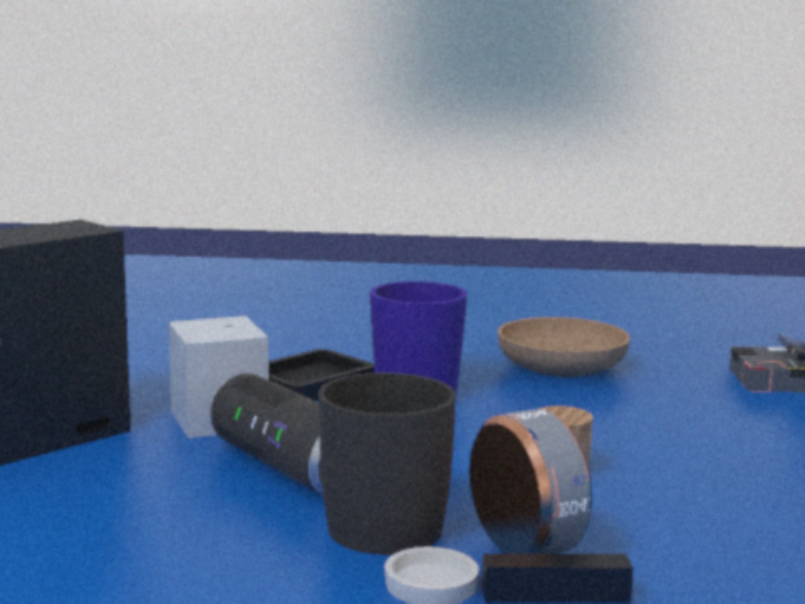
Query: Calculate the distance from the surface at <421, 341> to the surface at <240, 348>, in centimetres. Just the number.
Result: 15
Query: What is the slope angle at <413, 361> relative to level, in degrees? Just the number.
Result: 85
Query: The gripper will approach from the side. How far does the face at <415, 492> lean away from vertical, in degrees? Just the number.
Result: 4
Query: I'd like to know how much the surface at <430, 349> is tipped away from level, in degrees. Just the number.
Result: 86
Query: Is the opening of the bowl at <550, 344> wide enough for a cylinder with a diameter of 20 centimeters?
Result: No
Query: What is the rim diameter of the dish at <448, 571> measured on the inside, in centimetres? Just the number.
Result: 4
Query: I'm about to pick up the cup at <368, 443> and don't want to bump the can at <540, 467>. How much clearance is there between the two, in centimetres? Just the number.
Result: 1
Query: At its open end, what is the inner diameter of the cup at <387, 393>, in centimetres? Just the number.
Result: 8
